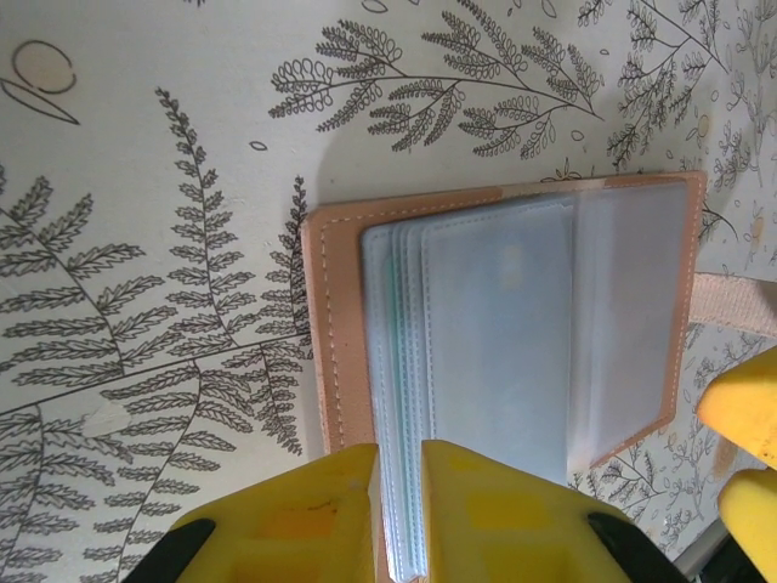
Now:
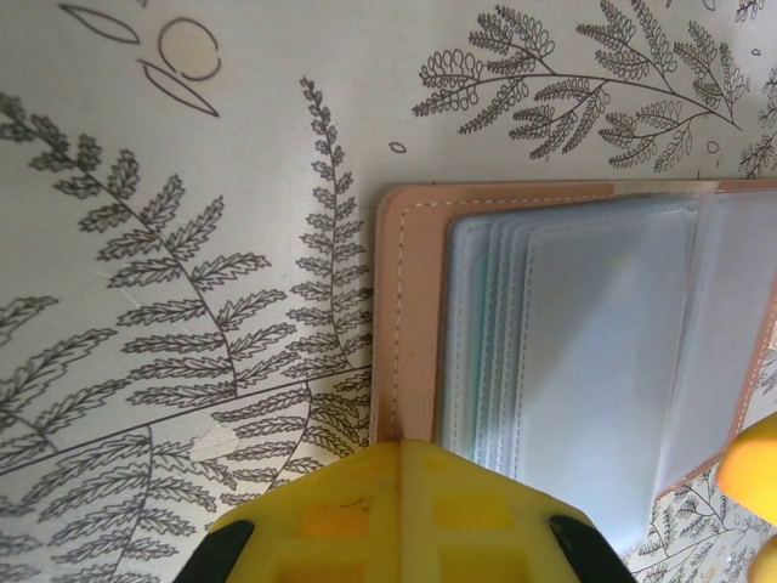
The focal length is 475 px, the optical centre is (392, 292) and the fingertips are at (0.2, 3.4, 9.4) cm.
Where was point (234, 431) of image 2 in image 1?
[125, 408]
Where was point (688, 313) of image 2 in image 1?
[579, 292]
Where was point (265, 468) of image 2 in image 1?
[160, 442]
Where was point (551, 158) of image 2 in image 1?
[414, 150]
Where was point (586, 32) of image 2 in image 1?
[432, 39]
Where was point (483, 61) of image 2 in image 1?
[333, 67]
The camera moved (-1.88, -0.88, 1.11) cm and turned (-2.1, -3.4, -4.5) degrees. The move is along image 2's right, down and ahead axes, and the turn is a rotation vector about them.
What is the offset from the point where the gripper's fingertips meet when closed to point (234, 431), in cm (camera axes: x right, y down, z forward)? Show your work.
Match in image 1: (125, 408)
Lens distortion: small
Without the rotation = (125, 408) rotated by (2.1, 3.4, 4.5) degrees = (155, 367)
Parallax in x = 155 - 234 = -79 px
Pixels from centre = 155 - 392 = -237 px
Depth = (focal length · move right - pixels from centre · move ahead) / parallax = (475 · (-1.88) - (-237) · 1.11) / (-79) = (-893 - (-263.07)) / (-79) = -629.93 / (-79) = 8.0 cm
Right of the camera = (x - centre x) · depth / focal length = (234 - 392) · 8.0 / 475 = -2.7 cm
Down from the camera = (y - centre y) · depth / focal length = (431 - 292) · 8.0 / 475 = 2.3 cm
Offset = (right, down, depth) - fingertips = (-2.7, 2.3, 8.0) - (0.2, 3.4, 9.4) = (-2.9, -1.1, -1.4) cm
If I closed now, would that point be between the fingertips? maybe
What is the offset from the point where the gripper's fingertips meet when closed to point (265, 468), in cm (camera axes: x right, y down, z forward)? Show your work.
Match in image 1: (160, 442)
Lens distortion: small
Without the rotation = (160, 442) rotated by (2.1, 3.4, 4.5) degrees = (186, 403)
Parallax in x = 186 - 265 = -79 px
Pixels from centre = 186 - 392 = -206 px
Depth = (focal length · move right - pixels from centre · move ahead) / parallax = (475 · (-1.88) - (-206) · 1.11) / (-79) = (-893 - (-228.66)) / (-79) = -664.34 / (-79) = 8.4 cm
Right of the camera = (x - centre x) · depth / focal length = (265 - 392) · 8.4 / 475 = -2.2 cm
Down from the camera = (y - centre y) · depth / focal length = (468 - 292) · 8.4 / 475 = 3.1 cm
Offset = (right, down, depth) - fingertips = (-2.2, 3.1, 8.4) - (0.2, 3.4, 9.4) = (-2.4, -0.3, -1.0) cm
If I closed now, would that point be between the fingertips? maybe
